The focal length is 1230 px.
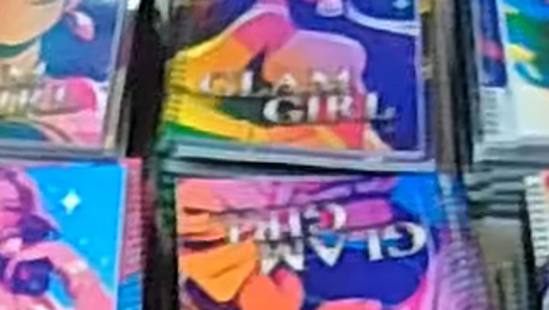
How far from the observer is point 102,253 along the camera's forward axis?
0.651 metres

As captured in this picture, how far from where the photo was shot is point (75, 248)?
65.3 centimetres

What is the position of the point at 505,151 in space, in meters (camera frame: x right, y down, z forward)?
(0.136, -0.002, 0.749)

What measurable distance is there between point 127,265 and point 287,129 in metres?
0.137

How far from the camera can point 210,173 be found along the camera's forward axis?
721 millimetres

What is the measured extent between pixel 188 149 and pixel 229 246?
0.085 meters

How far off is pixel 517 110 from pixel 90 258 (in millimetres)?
275

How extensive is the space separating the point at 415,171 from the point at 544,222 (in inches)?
2.96

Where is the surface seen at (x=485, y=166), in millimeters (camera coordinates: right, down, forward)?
(126, 7, 760)

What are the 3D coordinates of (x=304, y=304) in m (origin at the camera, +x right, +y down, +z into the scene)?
(0.015, 0.077, 0.647)

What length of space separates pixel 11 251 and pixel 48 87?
0.130 meters

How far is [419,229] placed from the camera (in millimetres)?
683

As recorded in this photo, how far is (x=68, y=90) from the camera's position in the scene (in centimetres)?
74.3

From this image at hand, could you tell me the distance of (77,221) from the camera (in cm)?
66.9

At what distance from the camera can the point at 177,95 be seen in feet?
2.439

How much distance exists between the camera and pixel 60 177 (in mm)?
695

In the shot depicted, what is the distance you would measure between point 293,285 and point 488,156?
0.167 meters

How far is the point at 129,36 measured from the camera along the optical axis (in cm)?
79.4
